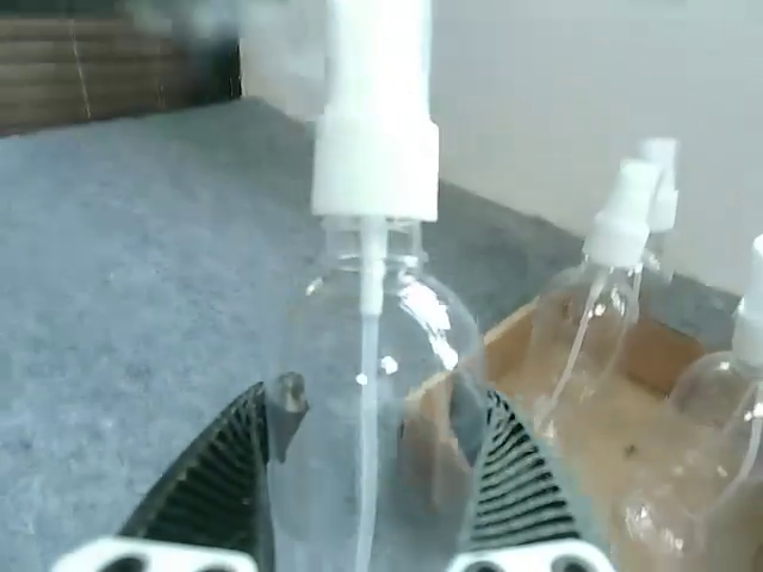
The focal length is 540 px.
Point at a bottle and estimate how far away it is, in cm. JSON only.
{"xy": [587, 310], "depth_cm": 22.9}
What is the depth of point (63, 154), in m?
0.512
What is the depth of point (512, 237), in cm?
45.2
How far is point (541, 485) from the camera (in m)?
0.086
